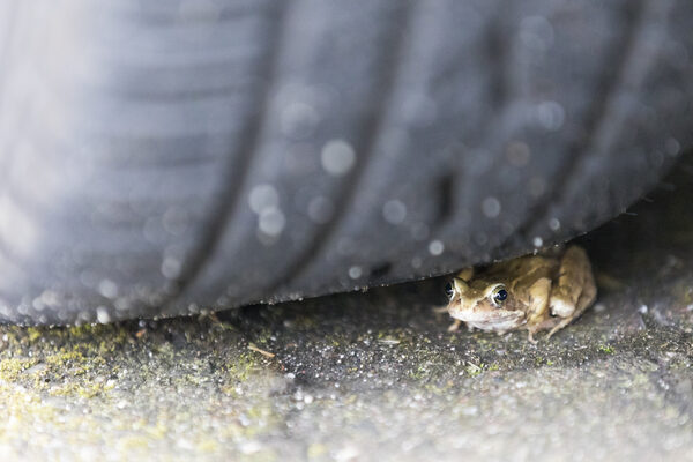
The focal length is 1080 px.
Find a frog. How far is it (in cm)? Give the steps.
Position in the image: (523, 292)
Endpoints: (444, 307), (594, 280)
Apparent size = sqrt((594 - 444)^2 + (307 - 280)^2) = 152 px
True size ≈ 5.0 cm
Distance from the camera = focal length * true size / apparent size = 1080 * 5.0 / 152 = 35.5 cm
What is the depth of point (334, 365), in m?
0.295
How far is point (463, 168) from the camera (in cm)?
23.9
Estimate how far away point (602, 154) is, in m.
0.245
